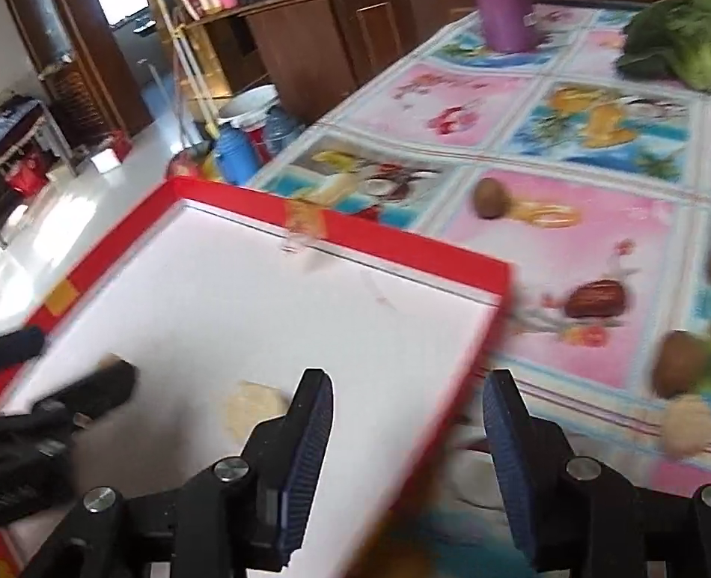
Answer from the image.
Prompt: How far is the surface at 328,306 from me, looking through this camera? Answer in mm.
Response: 233

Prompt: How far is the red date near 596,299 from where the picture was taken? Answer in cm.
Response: 18.0

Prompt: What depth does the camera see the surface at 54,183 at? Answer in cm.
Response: 327.2

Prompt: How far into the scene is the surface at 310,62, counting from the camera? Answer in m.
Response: 1.450

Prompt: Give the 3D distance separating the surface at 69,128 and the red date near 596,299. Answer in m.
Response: 4.548

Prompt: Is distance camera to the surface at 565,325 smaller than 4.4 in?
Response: No

